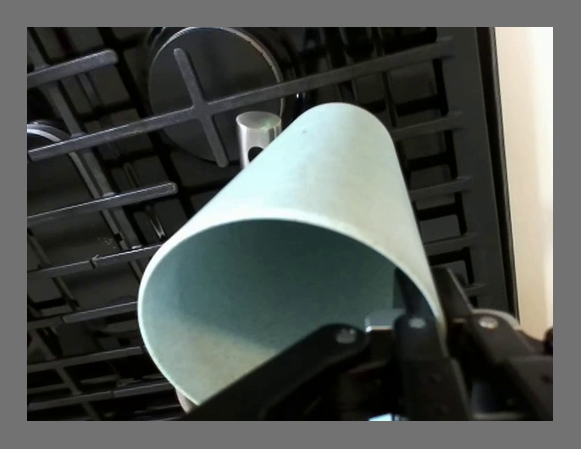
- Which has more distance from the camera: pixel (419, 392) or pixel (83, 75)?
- Pixel (83, 75).
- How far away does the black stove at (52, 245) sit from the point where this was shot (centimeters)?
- Approximately 49.8 centimetres.
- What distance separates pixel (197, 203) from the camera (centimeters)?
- Approximately 45.2 centimetres.
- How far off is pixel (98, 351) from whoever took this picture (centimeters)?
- Approximately 54.4 centimetres.
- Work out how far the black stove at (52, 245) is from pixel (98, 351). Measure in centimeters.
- Approximately 12.3 centimetres.
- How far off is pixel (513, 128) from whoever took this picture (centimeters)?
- Approximately 38.8 centimetres.
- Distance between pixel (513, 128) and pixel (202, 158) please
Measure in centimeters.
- Approximately 25.0 centimetres.
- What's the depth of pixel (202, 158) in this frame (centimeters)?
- Approximately 42.7 centimetres.
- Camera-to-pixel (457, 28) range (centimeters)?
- Approximately 32.7 centimetres.
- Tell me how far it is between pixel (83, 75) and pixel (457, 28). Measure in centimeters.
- Approximately 27.5 centimetres.
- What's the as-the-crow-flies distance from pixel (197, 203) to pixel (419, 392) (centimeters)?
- Approximately 37.9 centimetres.
